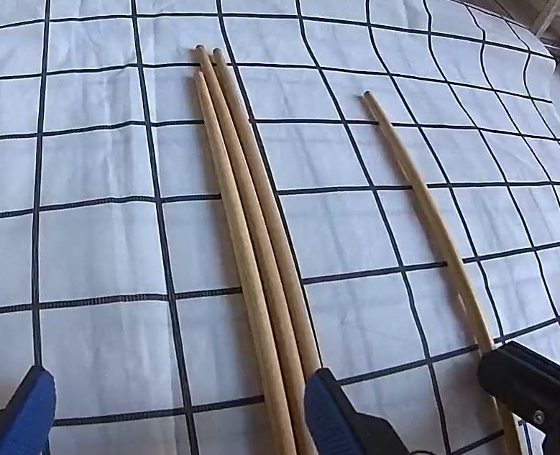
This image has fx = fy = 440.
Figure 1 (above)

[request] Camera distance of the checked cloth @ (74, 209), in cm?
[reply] 15.0 cm
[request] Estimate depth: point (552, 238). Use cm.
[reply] 22.2 cm
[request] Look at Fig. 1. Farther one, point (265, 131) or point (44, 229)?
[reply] point (265, 131)
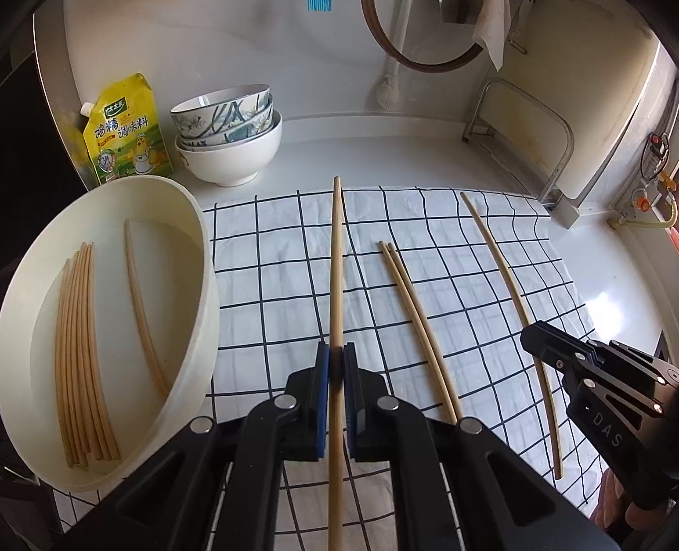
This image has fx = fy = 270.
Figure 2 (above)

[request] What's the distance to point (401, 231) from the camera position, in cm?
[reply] 29.0 cm
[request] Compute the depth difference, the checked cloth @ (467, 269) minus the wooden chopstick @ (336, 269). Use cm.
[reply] 12.1 cm
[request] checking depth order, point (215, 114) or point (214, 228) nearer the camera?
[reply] point (215, 114)
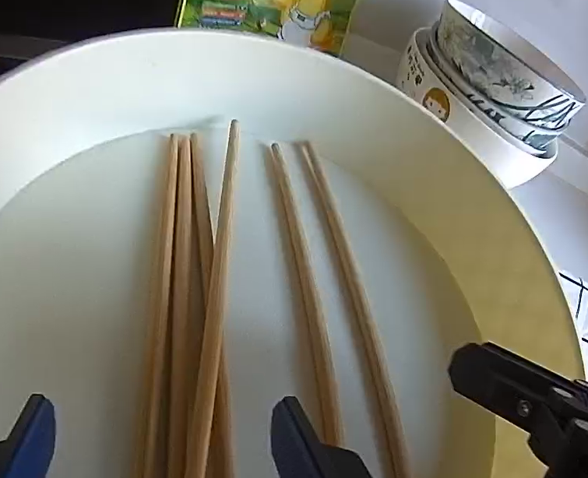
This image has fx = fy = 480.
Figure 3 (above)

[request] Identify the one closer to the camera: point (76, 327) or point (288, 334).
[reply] point (76, 327)
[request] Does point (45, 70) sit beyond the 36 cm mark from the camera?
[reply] no
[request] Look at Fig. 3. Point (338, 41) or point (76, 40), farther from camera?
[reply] point (338, 41)
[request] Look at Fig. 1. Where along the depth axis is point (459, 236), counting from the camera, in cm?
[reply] 19.9 cm
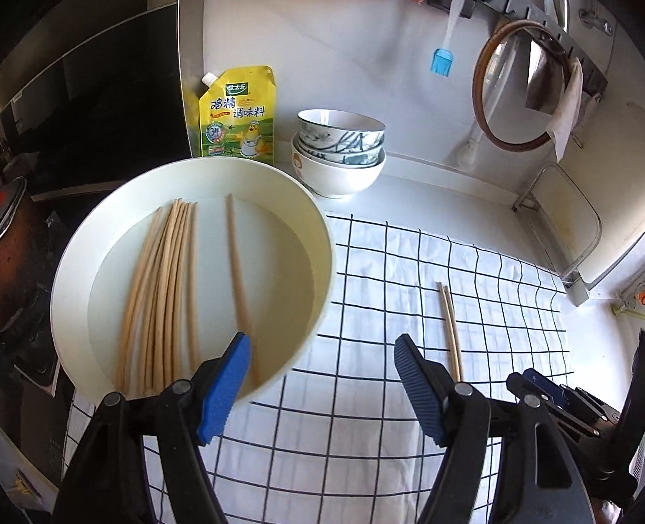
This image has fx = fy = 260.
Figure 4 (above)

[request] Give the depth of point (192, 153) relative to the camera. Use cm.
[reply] 33.8 cm
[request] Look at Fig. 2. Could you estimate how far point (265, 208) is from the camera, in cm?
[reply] 27.7 cm
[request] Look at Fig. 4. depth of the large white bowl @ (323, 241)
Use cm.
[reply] 23.2 cm
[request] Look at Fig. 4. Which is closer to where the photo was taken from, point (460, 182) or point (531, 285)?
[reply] point (531, 285)
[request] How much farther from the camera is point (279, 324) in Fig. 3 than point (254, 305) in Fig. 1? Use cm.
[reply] 5.4 cm
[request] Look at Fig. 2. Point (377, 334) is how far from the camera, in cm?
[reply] 22.4 cm
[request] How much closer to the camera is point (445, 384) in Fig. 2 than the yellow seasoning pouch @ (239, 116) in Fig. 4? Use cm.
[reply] 15.0 cm
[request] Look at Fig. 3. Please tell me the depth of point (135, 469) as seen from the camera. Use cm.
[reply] 14.4 cm
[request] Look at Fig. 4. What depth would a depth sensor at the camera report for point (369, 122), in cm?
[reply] 33.0 cm
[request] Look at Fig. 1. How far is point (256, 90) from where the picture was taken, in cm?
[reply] 20.8 cm
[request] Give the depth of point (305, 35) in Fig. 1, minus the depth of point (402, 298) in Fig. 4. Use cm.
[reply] -4.7 cm
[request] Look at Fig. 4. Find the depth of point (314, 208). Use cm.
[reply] 24.2 cm
